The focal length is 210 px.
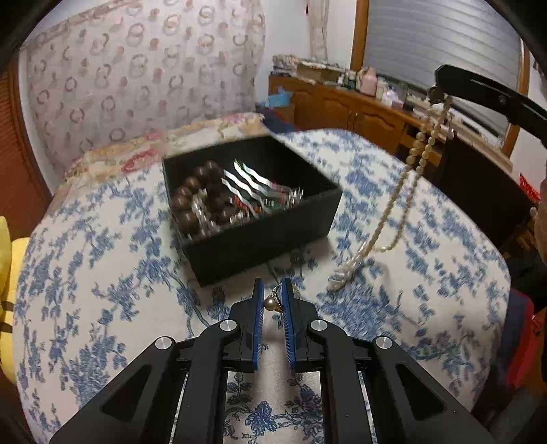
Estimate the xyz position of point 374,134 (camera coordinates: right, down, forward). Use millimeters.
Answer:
(675, -657, 1182)

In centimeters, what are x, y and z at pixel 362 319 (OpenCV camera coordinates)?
(7.0, 6.8, 14.5)

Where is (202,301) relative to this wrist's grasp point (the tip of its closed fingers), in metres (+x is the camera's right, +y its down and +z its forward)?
(-0.054, 0.018, 0.019)

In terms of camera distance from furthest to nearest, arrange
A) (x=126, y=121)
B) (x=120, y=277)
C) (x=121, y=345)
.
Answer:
(x=126, y=121), (x=120, y=277), (x=121, y=345)

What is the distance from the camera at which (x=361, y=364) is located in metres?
0.062

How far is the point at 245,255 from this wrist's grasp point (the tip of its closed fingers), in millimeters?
36

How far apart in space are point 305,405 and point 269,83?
7.992ft

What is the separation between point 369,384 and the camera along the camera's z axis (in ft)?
0.184

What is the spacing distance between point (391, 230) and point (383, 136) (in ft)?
4.104

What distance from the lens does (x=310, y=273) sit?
173 millimetres

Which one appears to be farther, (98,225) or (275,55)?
(275,55)

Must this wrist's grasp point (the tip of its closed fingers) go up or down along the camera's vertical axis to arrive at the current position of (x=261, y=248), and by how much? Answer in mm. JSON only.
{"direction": "up", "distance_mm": 23}

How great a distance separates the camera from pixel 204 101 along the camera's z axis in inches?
65.19

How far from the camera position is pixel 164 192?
238 mm

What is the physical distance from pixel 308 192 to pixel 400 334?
0.513 feet

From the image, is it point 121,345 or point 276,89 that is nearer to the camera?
point 121,345

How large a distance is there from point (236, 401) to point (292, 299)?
0.083 metres

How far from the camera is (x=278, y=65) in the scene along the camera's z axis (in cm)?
167.0

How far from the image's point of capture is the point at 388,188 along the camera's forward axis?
275 millimetres

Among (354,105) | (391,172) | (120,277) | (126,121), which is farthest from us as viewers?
(126,121)

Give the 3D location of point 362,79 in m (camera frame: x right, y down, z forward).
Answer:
(0.701, -1.200, 1.218)

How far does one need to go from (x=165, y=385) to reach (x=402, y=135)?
4.693 feet

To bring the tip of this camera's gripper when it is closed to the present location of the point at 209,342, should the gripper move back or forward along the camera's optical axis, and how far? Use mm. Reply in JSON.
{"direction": "back", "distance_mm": 64}

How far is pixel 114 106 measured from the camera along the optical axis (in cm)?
117.6

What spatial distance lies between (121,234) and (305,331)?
0.214 meters

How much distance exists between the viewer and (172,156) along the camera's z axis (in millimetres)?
189

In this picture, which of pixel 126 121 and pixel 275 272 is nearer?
pixel 275 272
